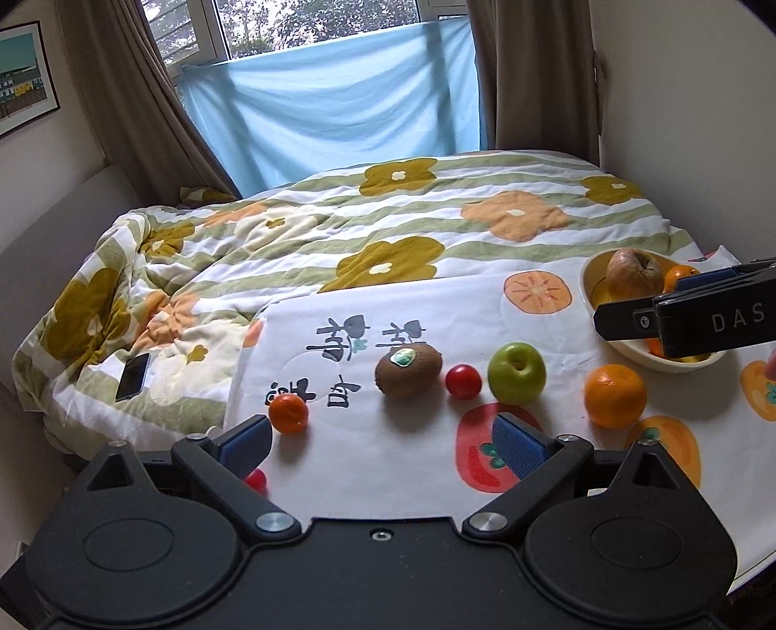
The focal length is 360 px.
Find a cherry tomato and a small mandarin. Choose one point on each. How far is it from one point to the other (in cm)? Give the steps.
Cherry tomato: pixel (463, 382), depth: about 30.1 cm
Small mandarin: pixel (289, 413), depth: about 30.1 cm
Difference in the image plane: about 15.2 cm
Depth difference = 30.1 - 30.1 = 0.0 cm
Straight-line distance = sqrt(difference in the image plane^2 + depth difference^2) = sqrt(15.2^2 + 0.0^2) = 15.2 cm
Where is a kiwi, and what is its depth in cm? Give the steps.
Location: (409, 371)
Edge pixels: (375, 380), (442, 363)
Apparent size = sqrt((442 - 375)^2 + (380 - 363)^2) = 69 px
Actual size: about 6.1 cm
Depth = focal length * actual size / apparent size = 360 * 6.1 / 69 = 31.8 cm
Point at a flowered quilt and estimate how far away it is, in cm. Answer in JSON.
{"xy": [412, 228], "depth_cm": 87.1}
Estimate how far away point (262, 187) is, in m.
1.557
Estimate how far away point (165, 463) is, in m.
0.084
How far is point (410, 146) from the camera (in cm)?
145.9
